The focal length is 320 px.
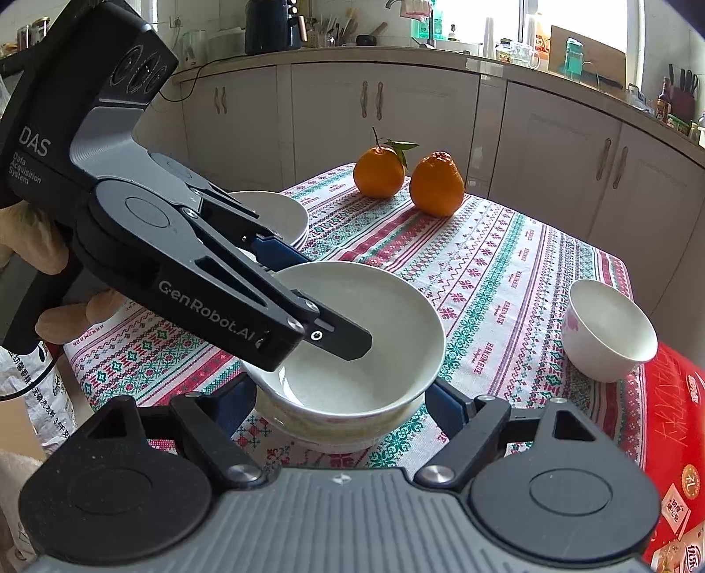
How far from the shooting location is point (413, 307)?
0.177 metres

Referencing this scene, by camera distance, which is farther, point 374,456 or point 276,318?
point 374,456

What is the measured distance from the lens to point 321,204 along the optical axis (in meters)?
0.471

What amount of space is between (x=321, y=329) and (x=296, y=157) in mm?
1366

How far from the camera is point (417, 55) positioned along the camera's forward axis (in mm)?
797

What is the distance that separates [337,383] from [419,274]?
0.203 metres

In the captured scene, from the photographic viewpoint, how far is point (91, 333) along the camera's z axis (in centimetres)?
26.2

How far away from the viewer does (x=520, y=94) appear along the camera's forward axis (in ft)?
2.367

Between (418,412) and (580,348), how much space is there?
150 mm

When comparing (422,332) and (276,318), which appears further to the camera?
(422,332)

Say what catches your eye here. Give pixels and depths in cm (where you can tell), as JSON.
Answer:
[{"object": "red box", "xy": [674, 423]}, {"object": "flowered bowl", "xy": [610, 331], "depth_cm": 24.9}]

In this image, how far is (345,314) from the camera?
0.627 ft

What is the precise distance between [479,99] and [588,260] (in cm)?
70.0

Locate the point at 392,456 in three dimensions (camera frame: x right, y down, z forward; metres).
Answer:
(0.033, 0.099, 0.194)

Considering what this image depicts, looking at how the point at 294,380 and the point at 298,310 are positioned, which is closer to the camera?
the point at 298,310

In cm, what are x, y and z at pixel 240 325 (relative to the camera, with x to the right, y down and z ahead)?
(-3.1, 0.7, 9.7)

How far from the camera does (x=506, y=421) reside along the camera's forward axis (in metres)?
0.085

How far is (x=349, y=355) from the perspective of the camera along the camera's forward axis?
149 millimetres
